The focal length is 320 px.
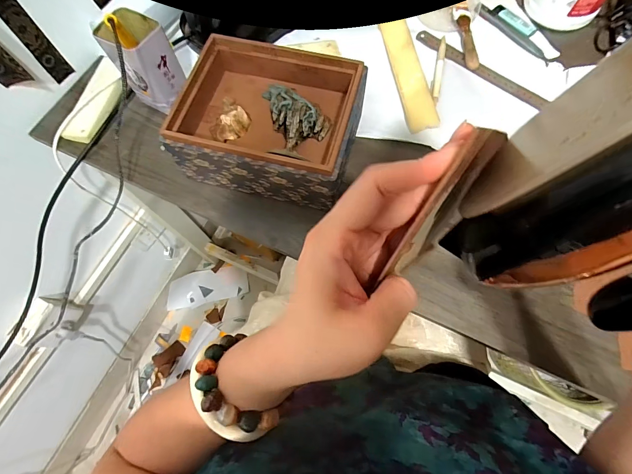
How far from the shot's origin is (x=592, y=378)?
35.9 cm

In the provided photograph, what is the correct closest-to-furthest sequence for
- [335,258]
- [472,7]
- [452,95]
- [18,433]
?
1. [335,258]
2. [452,95]
3. [472,7]
4. [18,433]

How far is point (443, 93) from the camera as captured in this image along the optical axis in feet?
1.640

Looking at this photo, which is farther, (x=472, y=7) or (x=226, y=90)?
(x=472, y=7)

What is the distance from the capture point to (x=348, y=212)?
0.521 ft

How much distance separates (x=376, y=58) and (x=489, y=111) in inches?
7.75

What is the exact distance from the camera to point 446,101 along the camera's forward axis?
493 millimetres

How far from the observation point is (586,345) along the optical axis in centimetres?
37.3

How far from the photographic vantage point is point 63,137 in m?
0.471

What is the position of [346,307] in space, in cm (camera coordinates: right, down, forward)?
(1.5, 3.6, 16.5)

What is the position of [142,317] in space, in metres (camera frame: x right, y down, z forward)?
(-0.538, 0.250, 1.003)

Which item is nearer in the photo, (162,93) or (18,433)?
(162,93)

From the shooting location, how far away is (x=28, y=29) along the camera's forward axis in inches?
17.39

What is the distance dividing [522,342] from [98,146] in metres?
0.622

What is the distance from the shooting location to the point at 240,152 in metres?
0.360

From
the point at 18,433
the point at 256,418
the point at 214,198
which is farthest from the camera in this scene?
the point at 18,433

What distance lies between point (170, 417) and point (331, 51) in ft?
1.673

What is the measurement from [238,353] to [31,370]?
760 millimetres

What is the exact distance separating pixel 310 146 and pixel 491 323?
0.306 meters

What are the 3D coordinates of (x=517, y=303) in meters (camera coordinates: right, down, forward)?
(0.246, 0.082, 0.396)

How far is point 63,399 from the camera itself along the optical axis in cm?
85.4

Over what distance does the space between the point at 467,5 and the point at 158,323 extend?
1.179m

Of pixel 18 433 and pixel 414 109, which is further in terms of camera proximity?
pixel 18 433
